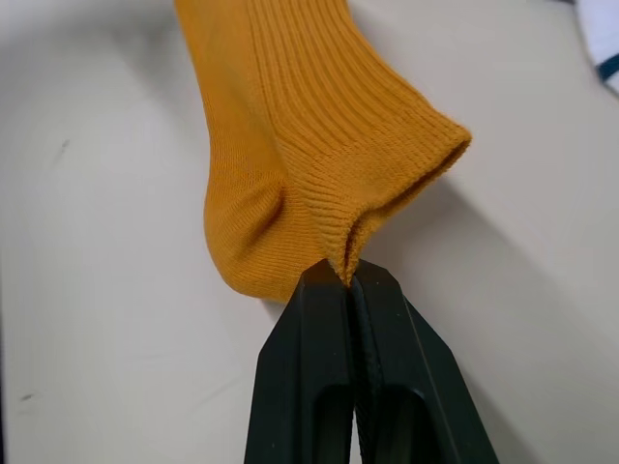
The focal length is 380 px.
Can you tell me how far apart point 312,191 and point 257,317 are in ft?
0.18

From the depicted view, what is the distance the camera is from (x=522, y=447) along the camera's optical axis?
0.10 m

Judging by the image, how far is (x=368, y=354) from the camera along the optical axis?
6.4 cm

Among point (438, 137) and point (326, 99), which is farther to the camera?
point (326, 99)

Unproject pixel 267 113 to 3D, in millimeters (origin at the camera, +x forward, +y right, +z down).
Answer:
(127, -14, -40)

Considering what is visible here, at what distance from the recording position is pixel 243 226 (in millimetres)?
121

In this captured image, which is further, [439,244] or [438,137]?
[439,244]

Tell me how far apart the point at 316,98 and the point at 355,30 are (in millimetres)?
36

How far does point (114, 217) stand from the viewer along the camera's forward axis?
0.587ft

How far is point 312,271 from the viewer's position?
8.2 centimetres

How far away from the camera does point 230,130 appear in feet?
0.48

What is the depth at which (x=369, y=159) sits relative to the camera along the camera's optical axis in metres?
0.10

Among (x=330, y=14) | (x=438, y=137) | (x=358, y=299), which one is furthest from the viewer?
(x=330, y=14)

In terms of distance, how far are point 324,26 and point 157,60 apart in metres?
0.14

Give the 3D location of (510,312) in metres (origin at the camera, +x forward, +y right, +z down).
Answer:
(0.118, 0.063, 0.025)

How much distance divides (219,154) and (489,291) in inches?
4.29

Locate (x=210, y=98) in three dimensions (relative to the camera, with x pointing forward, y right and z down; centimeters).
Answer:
(16.2, -4.3, -5.7)

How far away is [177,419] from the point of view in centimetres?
12.8

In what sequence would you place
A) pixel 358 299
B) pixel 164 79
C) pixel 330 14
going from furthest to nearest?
pixel 164 79 → pixel 330 14 → pixel 358 299

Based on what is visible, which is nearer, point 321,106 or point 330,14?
point 321,106

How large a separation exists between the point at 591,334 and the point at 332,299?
8.9 cm

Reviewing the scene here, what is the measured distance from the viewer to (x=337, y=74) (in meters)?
0.12

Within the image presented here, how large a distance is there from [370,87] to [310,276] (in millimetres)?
67
